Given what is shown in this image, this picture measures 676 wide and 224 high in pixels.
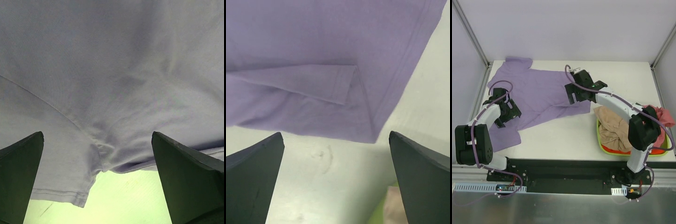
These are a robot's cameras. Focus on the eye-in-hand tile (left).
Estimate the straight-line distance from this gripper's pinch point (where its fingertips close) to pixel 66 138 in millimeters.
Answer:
49

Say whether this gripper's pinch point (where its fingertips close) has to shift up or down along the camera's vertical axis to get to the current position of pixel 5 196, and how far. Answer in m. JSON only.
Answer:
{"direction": "down", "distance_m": 0.024}

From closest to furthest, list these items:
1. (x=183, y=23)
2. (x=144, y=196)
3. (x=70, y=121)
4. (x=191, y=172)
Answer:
(x=191, y=172) → (x=183, y=23) → (x=70, y=121) → (x=144, y=196)

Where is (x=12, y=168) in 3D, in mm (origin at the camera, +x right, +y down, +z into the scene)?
(-53, 30, 93)

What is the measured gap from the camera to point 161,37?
146 millimetres

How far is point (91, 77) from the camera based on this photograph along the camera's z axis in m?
0.154

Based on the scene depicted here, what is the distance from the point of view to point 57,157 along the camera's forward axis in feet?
0.641

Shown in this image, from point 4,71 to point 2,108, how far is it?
0.036 metres

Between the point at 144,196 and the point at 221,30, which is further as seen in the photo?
the point at 144,196

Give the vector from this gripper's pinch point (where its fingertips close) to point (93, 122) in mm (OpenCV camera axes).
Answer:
(-5, -8, 29)

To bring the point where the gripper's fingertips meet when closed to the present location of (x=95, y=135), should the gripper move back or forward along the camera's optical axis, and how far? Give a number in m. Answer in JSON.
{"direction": "forward", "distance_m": 0.037}

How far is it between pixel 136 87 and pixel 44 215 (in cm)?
22.5

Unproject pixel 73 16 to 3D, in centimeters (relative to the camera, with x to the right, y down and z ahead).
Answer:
(-2.8, -6.8, 12.8)

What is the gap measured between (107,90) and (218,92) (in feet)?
0.351

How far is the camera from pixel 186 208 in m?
0.094

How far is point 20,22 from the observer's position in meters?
0.124

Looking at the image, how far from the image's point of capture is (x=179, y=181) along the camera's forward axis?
0.331ft

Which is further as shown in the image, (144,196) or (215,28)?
(144,196)

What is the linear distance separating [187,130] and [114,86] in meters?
0.097

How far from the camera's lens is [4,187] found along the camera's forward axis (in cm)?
8.5

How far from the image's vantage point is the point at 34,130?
0.172 m

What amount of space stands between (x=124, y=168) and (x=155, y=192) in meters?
0.075

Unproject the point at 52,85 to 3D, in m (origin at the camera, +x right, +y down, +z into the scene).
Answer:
(-0.051, -0.023, 0.152)

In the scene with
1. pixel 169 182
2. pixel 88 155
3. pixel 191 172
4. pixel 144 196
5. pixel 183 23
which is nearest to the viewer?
pixel 191 172

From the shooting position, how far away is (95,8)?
0.128 m

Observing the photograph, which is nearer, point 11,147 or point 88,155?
point 11,147
